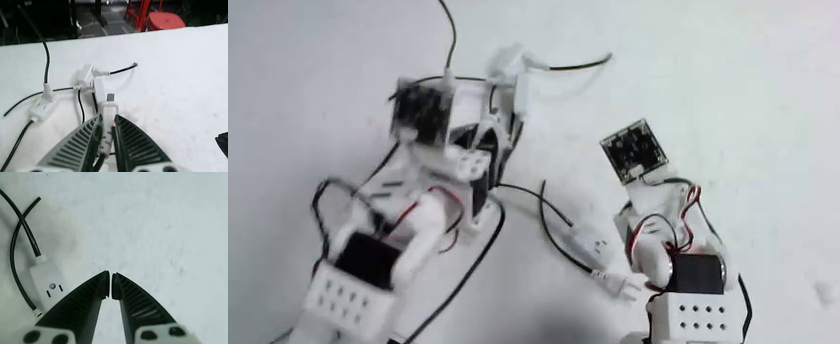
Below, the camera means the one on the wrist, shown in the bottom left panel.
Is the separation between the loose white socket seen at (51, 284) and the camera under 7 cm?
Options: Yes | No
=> No
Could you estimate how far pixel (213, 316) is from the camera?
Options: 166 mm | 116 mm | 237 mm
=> 237 mm
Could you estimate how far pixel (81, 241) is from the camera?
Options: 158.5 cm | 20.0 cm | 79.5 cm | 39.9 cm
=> 20.0 cm
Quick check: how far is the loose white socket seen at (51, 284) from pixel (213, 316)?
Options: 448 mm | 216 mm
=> 216 mm
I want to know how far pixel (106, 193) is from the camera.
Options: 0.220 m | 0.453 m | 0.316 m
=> 0.220 m
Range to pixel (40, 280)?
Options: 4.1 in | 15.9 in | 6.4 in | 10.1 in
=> 6.4 in
